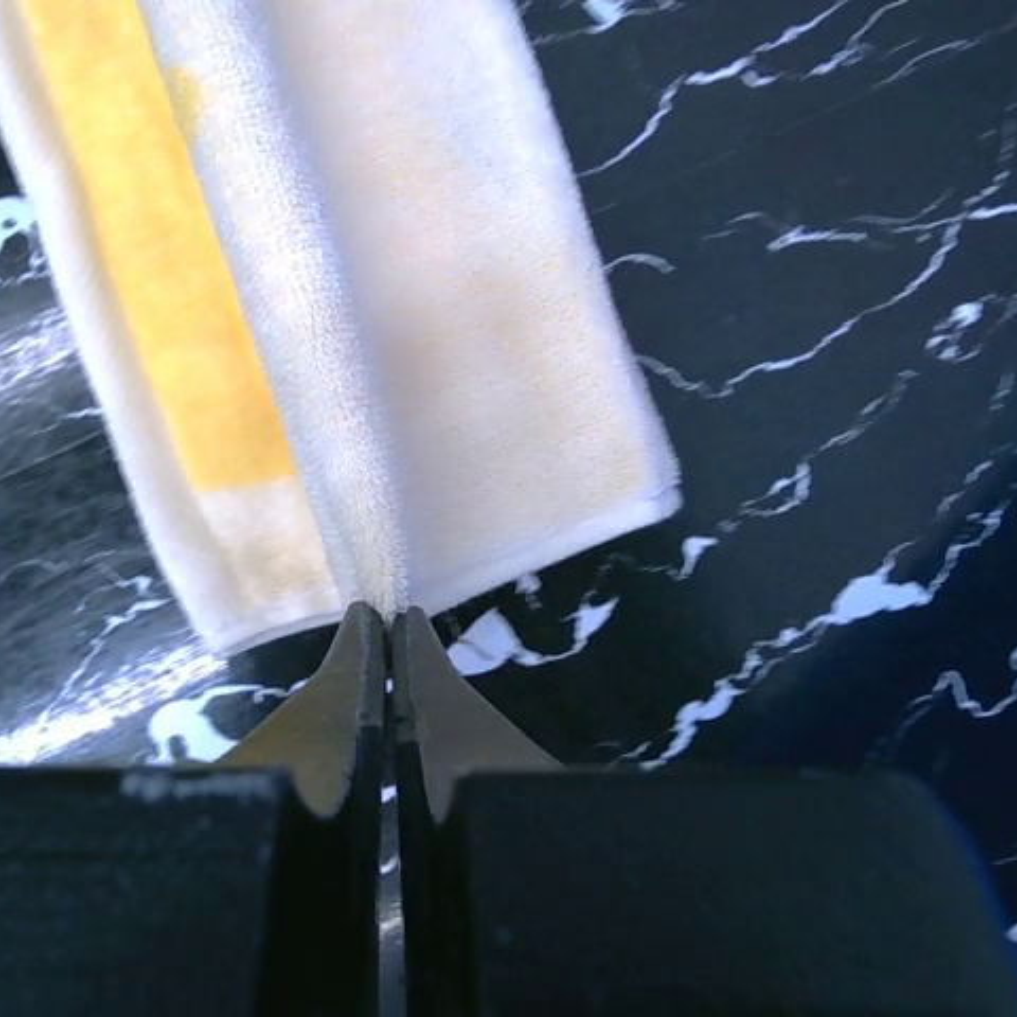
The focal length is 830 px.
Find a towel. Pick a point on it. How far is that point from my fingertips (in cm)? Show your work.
Where the fingertips would meet: pixel (388, 626), depth ≈ 14.9 cm
Towel: pixel (412, 263), depth ≈ 20.6 cm
Ahead = object depth - fingertip depth = 20.6 - 14.9 = 5.7 cm
Right of the fingertips ≈ 0.5 cm
Down from the fingertips ≈ -8.2 cm
Total distance = sqrt(ahead^2 + right^2 + down^2) = sqrt(5.7^2 + 0.5^2 + (-8.2)^2) = 10.0 cm
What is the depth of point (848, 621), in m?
0.224
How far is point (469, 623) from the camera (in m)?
0.211
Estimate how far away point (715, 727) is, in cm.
21.8
